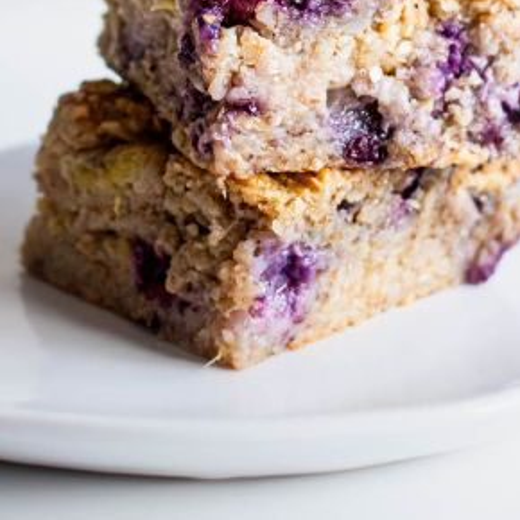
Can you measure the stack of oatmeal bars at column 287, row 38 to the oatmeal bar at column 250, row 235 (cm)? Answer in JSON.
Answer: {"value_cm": 3.1}
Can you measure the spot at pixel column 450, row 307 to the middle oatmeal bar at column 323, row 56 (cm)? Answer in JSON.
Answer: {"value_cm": 5.2}
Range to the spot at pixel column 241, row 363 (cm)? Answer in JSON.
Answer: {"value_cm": 39.1}
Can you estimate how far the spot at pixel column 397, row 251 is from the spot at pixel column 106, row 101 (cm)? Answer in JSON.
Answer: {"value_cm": 5.3}
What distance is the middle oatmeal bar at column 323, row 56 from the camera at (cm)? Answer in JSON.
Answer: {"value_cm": 38.9}
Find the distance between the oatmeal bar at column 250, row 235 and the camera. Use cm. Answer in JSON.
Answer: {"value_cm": 39.2}
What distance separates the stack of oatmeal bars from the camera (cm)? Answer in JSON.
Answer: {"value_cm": 38.5}
